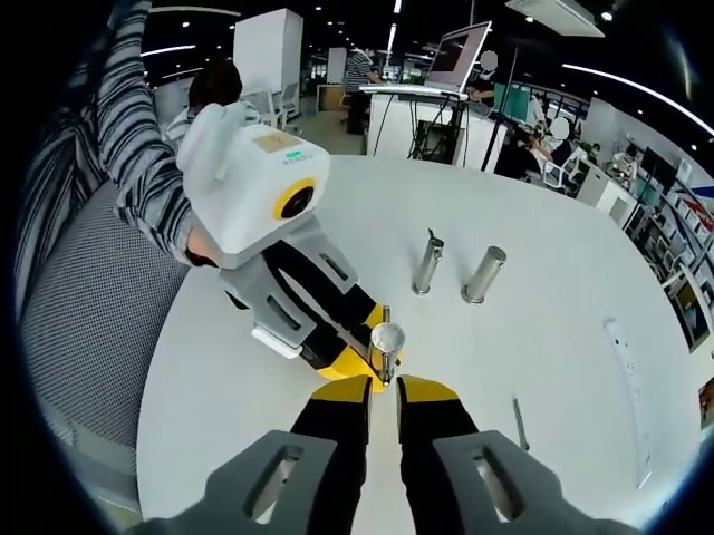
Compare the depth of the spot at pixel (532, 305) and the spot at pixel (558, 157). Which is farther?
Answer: spot at pixel (558, 157)
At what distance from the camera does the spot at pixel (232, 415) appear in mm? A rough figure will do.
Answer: 136
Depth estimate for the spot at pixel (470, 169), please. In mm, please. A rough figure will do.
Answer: 498
